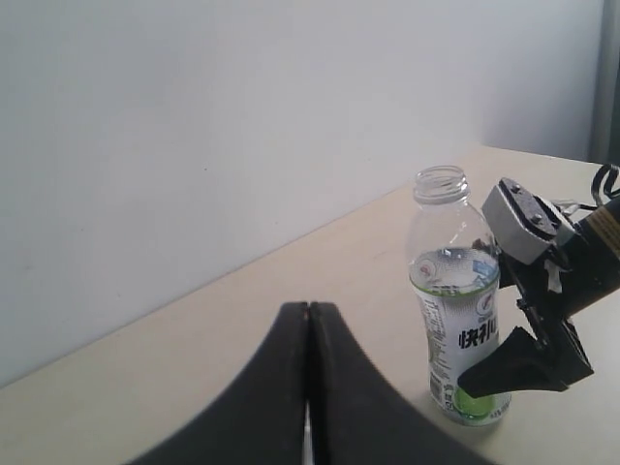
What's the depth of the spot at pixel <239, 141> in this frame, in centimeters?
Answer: Approximately 67.2 centimeters.
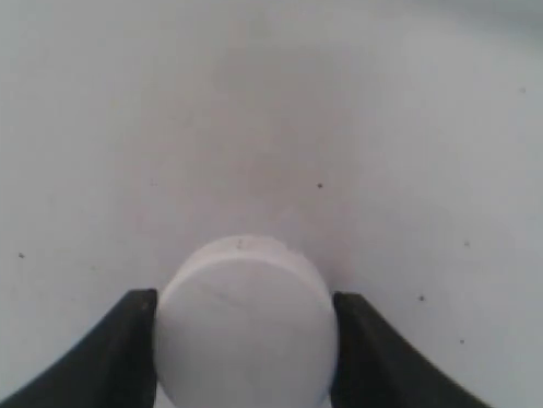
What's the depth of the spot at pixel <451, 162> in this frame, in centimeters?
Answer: Approximately 12.5 centimeters.
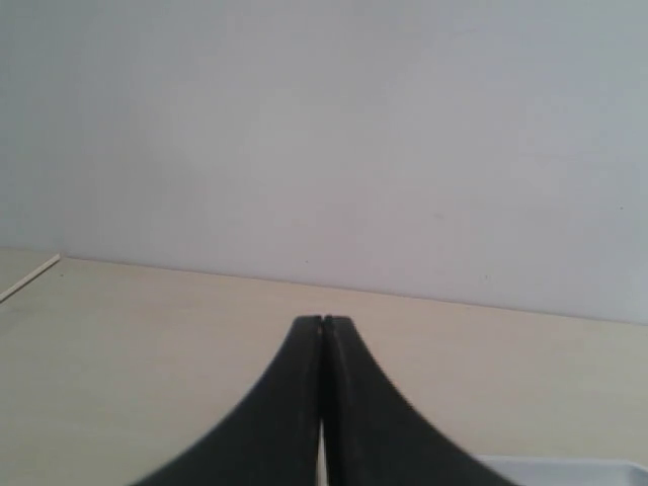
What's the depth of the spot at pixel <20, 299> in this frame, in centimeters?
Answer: Approximately 63.0 centimeters.
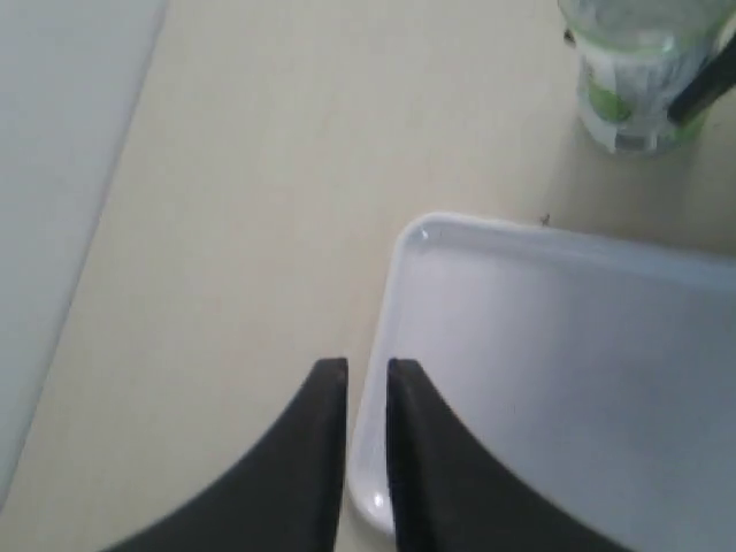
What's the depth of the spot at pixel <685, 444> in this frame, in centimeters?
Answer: Approximately 30.9 centimeters.
